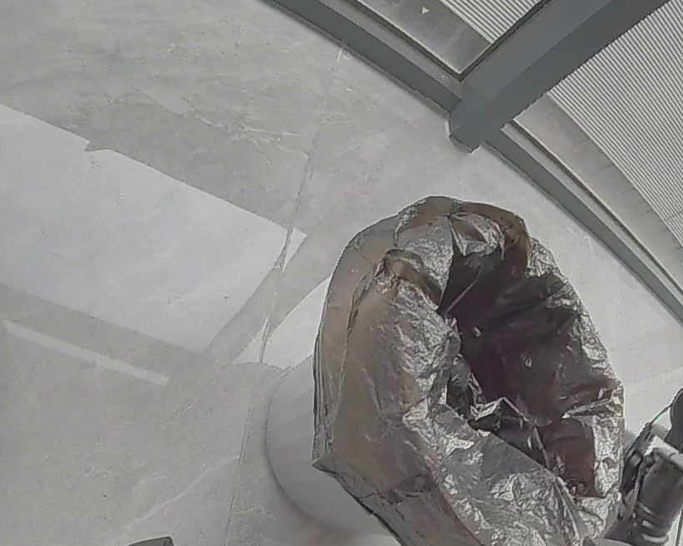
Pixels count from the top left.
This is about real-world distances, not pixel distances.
The distance separating the point at (433, 297) and the point at (262, 279) is roughly 27.7 centimeters.
Comparing the point at (246, 250) and the point at (135, 404), the smaller distance from the camera belongs to the point at (135, 404).
From where the picture was taken, the point at (140, 16) is about 54.9 centimeters away.
The distance from the camera to the point at (433, 297) comes out to 22.7 centimeters.
In the depth comparison of the point at (376, 41) and the point at (262, 279), the closer one is the point at (262, 279).
The straight-line distance between the point at (140, 16) and the point at (246, 250) is 39.8 centimeters.
The z-distance from the camera to the point at (631, 124) is 92.1 centimeters.
